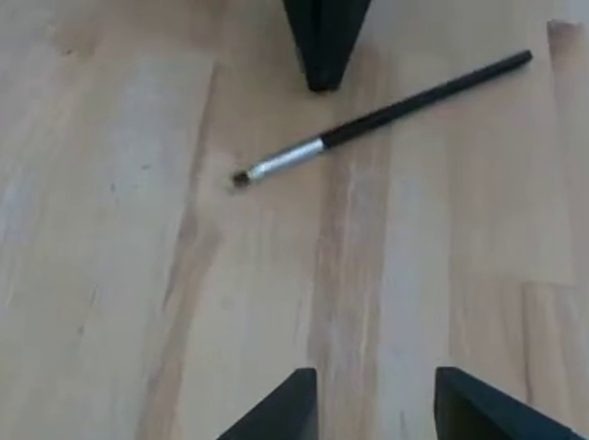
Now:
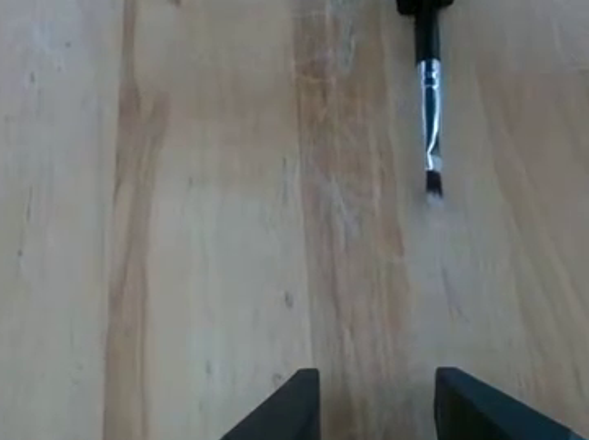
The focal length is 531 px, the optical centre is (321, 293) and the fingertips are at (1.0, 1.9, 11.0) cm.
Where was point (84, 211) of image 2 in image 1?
[138, 308]
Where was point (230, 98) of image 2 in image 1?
[267, 242]
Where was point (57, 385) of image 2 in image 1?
out of view
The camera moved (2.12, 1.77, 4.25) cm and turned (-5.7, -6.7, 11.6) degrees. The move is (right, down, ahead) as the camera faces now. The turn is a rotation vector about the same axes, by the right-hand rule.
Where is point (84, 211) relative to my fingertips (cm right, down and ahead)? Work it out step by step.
Same point in image 1: (138, 308)
Lens distortion: small
Corrected for the turn = (138, 308) rotated by (5.7, 6.7, -11.6) degrees = (206, 285)
Parallax in x = 206 − 84 = 122 px
Pixels from centre = 206 − 321 = -115 px
Depth = (focal length × move right − pixels from centre × move ahead) ÷ parallax = (531 × 2.12 − (-115) × 4.25) ÷ 122 = (1125.72 − (-488.75)) ÷ 122 = 1614.47 ÷ 122 = 13.2 cm
Right of the camera = (x − centre x) × depth ÷ focal length = (84 − 321) × 13.2 ÷ 531 = -5.9 cm
Down from the camera = (y − centre y) × depth ÷ focal length = (211 − 293) × 13.2 ÷ 531 = -2.0 cm
Offset = (right, down, depth) − fingertips = (-5.9, -2.0, 13.2) − (1.0, 1.9, 11.0) = (-6.9, -3.9, 2.2) cm
Between the fingers? no
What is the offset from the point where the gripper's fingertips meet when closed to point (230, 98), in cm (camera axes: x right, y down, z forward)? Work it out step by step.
Same point in image 1: (267, 242)
Lens distortion: small
Corrected for the turn = (267, 242) rotated by (5.7, 6.7, -11.6) degrees = (314, 195)
Parallax in y = 195 − 98 = 97 px
Pixels from centre = 195 − 293 = -98 px
Depth = (focal length × move down − pixels from centre × move ahead) ÷ parallax = (531 × 1.77 − (-98) × 4.25) ÷ 97 = (939.87 − (-416.5)) ÷ 97 = 1356.37 ÷ 97 = 14.0 cm
Right of the camera = (x − centre x) × depth ÷ focal length = (230 − 321) × 14.0 ÷ 531 = -2.4 cm
Down from the camera = (y − centre y) × depth ÷ focal length = (98 − 293) × 14.0 ÷ 531 = -5.1 cm
Offset = (right, down, depth) − fingertips = (-2.4, -5.1, 14.0) − (1.0, 1.9, 11.0) = (-3.4, -7.0, 3.0) cm
Between the fingers? no
